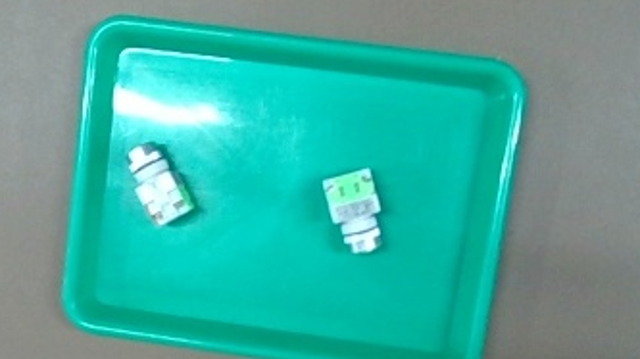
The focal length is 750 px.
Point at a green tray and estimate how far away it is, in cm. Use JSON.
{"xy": [260, 116], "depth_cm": 59.8}
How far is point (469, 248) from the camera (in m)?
0.59
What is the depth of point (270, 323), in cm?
62.0
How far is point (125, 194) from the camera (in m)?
0.62
